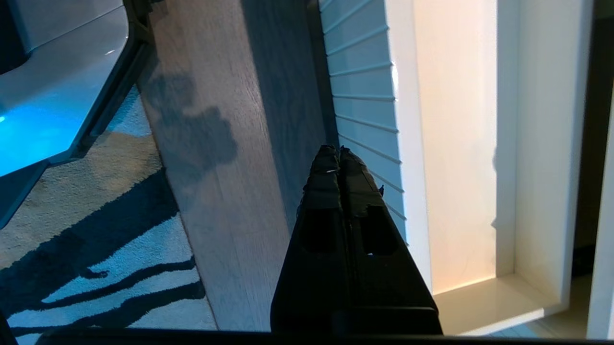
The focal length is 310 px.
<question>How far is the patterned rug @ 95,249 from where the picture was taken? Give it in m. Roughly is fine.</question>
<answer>I'd estimate 0.57 metres.</answer>
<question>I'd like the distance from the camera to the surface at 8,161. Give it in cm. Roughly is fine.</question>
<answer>32 centimetres, roughly.</answer>
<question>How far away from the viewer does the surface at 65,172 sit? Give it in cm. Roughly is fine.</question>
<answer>The camera is 53 centimetres from the surface at 65,172.</answer>
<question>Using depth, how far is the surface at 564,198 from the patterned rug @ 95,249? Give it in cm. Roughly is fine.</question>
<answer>It's about 72 centimetres.</answer>
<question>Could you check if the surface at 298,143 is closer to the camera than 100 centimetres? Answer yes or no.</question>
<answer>yes</answer>
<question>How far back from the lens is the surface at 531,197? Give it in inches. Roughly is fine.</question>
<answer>Roughly 14 inches.</answer>
